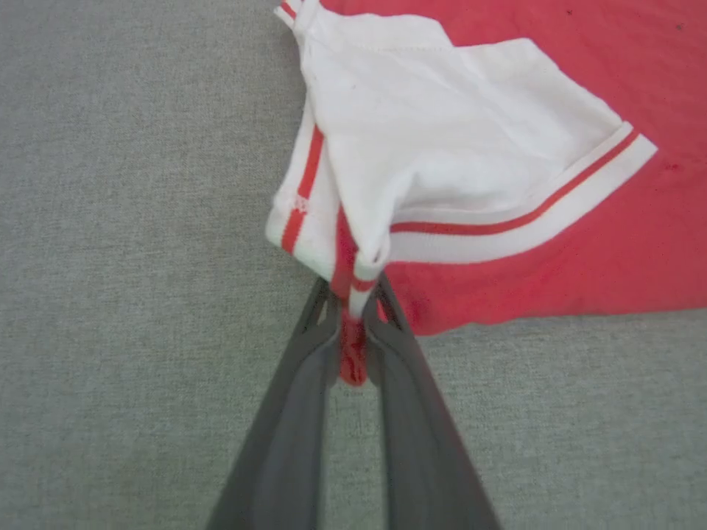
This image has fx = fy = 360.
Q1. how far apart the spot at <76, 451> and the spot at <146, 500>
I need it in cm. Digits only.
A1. 3.3

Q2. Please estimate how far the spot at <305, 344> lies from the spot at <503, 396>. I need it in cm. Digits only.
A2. 9.5

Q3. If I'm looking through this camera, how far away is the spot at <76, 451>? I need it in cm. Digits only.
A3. 13.1

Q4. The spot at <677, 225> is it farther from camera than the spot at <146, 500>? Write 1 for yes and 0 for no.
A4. 1

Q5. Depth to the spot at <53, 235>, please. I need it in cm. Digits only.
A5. 15.3

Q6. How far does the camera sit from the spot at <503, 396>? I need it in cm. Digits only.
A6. 13.7

